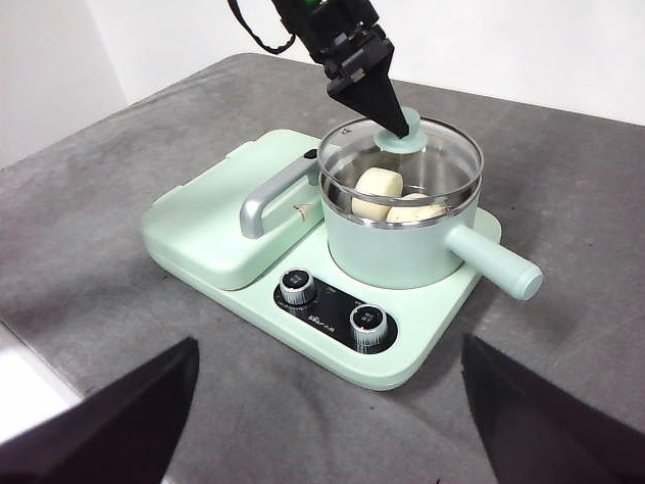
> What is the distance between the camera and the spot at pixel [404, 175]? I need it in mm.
about 480 mm
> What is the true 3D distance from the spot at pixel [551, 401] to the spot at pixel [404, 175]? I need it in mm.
about 409 mm
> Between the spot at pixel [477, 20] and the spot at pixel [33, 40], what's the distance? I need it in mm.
about 1264 mm
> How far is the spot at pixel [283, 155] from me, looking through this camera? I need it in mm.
about 600 mm
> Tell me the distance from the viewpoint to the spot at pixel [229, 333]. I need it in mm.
about 505 mm
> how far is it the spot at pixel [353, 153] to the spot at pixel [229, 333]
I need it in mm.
about 236 mm
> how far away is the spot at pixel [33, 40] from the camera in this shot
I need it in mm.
about 1353 mm
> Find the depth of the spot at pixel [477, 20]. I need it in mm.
about 779 mm
